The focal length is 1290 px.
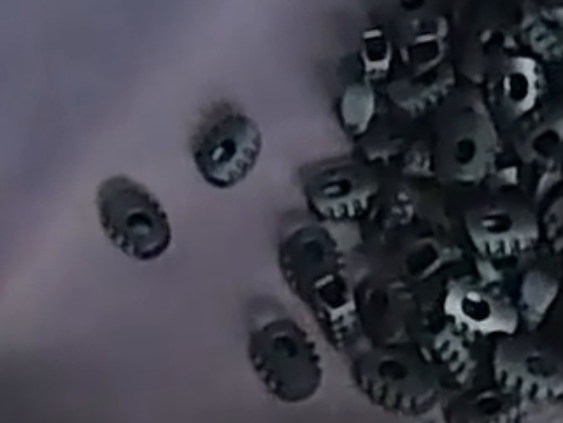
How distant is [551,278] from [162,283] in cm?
11.4

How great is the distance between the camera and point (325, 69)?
0.413 meters

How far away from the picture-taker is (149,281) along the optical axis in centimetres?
38.5

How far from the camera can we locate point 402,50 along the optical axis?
38.8cm

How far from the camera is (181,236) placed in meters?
0.391

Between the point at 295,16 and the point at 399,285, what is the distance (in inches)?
4.35

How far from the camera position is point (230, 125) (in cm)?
39.5

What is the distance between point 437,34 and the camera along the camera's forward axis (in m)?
0.389

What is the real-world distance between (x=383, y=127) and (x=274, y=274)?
6.0 centimetres

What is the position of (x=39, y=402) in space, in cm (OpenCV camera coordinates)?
(-6.9, 5.4, 36.8)

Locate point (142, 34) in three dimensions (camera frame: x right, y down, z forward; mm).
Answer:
(-46, -59, 430)

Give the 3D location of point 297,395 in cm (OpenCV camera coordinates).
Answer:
(0.4, 5.1, 35.5)

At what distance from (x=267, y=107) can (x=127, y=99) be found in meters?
0.045

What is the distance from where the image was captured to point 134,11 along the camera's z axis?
1.432ft

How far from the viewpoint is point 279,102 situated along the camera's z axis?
0.408 meters

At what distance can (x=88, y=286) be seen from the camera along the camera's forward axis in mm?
386
